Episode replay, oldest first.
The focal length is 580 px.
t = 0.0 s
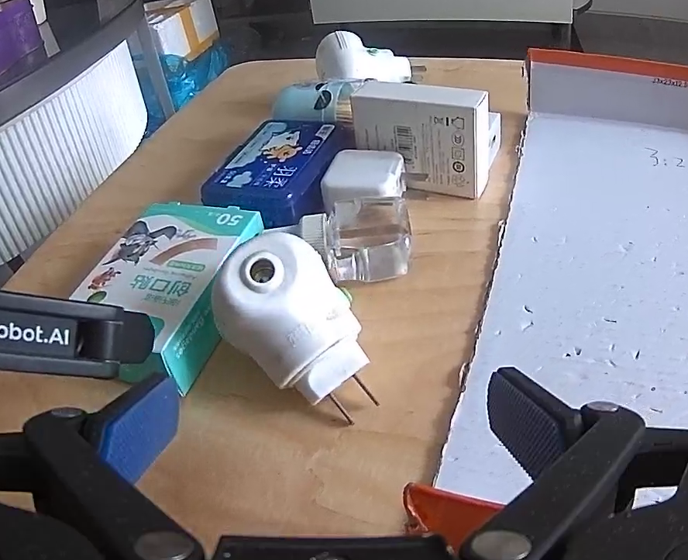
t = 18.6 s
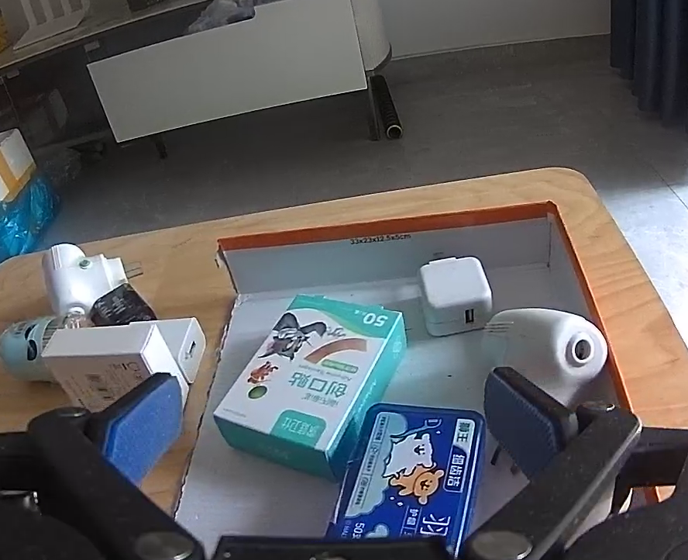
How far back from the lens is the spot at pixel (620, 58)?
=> About 131.5 cm from the camera.
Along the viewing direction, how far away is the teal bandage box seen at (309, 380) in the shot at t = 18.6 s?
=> The teal bandage box seen at (309, 380) in the shot at t = 18.6 s sits about 28.7 cm away.
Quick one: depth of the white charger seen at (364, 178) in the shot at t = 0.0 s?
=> About 29.3 cm from the camera.
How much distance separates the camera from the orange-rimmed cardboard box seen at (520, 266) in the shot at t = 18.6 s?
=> Maybe 35.9 cm.
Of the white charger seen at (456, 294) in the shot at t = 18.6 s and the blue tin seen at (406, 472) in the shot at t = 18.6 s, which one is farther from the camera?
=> The white charger is further away.
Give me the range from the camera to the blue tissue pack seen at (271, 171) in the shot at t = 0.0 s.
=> Estimated at 30.1 cm.
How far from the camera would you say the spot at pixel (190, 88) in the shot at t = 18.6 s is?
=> Maybe 112.0 cm.
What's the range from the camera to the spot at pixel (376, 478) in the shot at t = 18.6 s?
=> Depth: 23.5 cm.
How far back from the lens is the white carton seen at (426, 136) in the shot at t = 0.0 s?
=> It's roughly 29.8 cm from the lens.
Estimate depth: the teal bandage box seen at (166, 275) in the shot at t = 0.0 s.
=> The depth is 24.8 cm.
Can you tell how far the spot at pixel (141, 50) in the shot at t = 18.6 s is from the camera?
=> It's about 106.3 cm away.
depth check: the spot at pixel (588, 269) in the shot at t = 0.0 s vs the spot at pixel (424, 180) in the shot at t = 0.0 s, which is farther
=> The spot at pixel (424, 180) in the shot at t = 0.0 s is the more distant one.
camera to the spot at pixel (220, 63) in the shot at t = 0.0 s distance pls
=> I'd say 134.9 cm.
